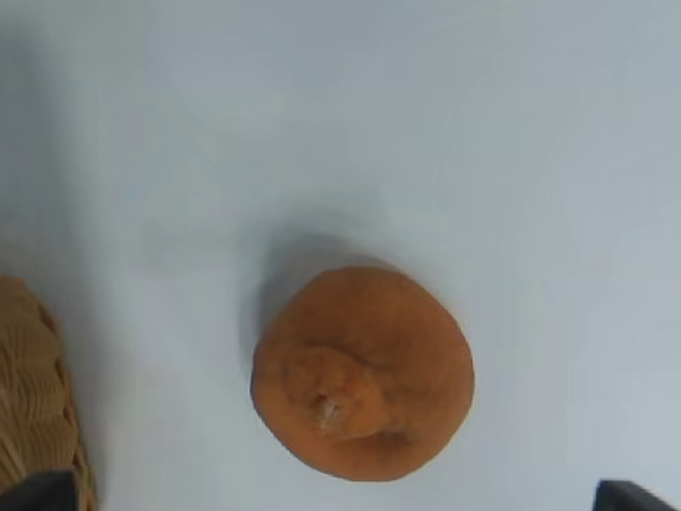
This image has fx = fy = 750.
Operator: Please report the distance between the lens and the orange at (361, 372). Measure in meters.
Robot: 0.258 meters
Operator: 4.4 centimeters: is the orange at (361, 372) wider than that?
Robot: yep
